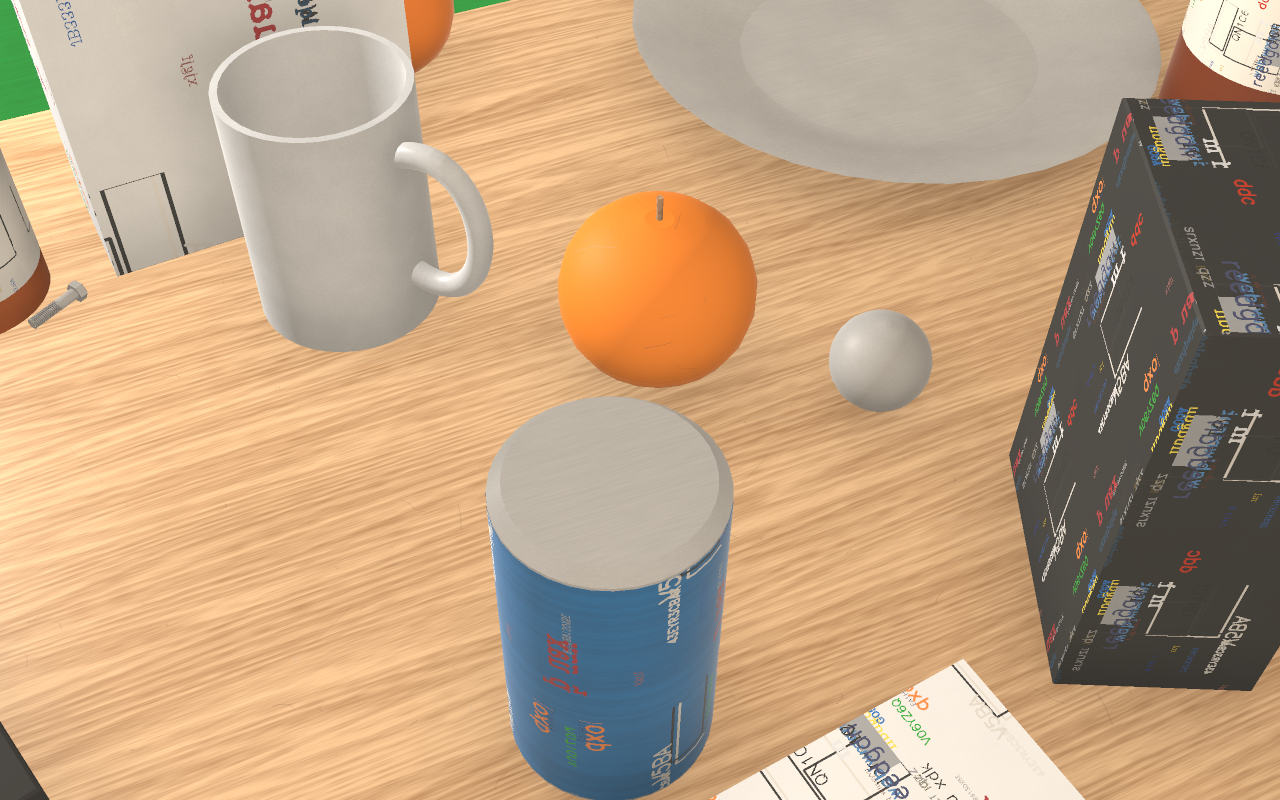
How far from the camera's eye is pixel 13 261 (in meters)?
0.562

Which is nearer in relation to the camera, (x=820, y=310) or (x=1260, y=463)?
(x=1260, y=463)

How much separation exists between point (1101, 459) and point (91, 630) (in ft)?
1.110

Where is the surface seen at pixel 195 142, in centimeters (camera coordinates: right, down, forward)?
(-18.3, -10.6, 57.3)

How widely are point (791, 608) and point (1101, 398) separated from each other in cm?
13.0

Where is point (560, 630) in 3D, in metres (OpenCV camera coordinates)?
(-0.021, 0.061, 0.366)

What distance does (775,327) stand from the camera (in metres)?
0.582

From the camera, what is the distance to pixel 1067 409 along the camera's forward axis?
0.459 m

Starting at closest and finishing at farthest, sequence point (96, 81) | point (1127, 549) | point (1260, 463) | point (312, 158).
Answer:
point (1260, 463), point (1127, 549), point (312, 158), point (96, 81)

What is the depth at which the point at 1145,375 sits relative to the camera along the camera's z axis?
38.6 cm

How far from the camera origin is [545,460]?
0.371 m

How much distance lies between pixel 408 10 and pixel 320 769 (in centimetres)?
37.0

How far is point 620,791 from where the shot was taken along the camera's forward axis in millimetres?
426

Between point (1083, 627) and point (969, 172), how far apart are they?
0.252m

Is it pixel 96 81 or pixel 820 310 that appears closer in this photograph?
pixel 96 81

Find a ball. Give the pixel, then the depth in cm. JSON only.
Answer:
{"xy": [880, 360], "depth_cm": 52.1}

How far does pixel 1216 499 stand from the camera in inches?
15.43

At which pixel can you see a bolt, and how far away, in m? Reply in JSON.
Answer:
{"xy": [59, 304], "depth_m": 0.578}

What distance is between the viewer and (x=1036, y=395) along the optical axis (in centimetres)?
49.8
